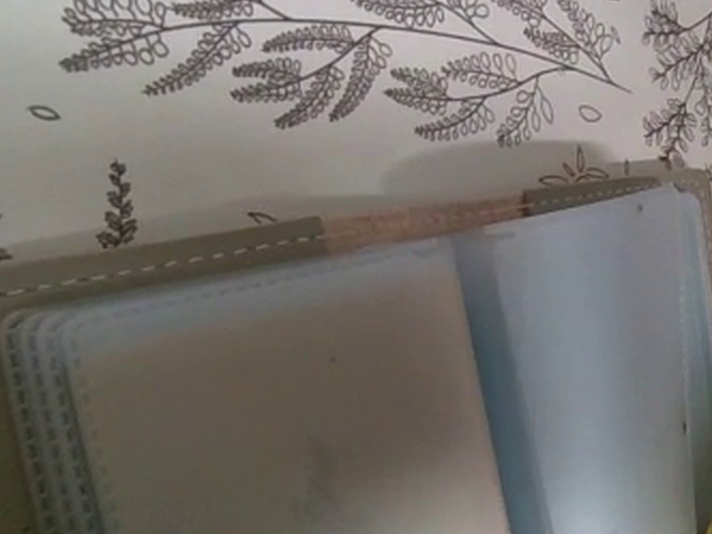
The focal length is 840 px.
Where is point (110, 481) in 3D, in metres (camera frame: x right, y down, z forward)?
(-0.028, 0.025, 0.098)

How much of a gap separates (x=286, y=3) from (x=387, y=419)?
6.3cm

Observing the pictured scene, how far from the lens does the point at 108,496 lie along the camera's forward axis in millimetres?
98

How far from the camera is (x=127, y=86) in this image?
11.4 centimetres

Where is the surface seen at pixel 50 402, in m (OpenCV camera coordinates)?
(-0.034, 0.015, 0.098)

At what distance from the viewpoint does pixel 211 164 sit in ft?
0.391

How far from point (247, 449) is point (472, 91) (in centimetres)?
7.6

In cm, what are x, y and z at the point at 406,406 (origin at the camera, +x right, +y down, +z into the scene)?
(0.7, 2.0, 11.7)

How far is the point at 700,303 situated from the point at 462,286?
2.65 inches

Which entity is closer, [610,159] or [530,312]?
[530,312]

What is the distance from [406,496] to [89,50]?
0.236 ft

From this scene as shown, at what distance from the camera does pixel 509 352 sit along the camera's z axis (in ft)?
0.412

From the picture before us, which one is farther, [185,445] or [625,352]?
[625,352]

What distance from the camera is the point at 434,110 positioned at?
0.466ft

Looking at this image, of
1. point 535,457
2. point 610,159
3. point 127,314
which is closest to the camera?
point 127,314

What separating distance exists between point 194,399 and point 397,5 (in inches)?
2.91

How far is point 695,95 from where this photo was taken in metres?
0.185

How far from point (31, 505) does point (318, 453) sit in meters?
0.034

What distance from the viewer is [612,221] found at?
0.463 feet

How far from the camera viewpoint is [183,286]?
0.354ft

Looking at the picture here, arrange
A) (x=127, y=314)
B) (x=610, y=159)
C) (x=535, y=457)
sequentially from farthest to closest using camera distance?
(x=610, y=159)
(x=535, y=457)
(x=127, y=314)

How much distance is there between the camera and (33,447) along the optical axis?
3.96 inches

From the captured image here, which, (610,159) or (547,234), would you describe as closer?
(547,234)
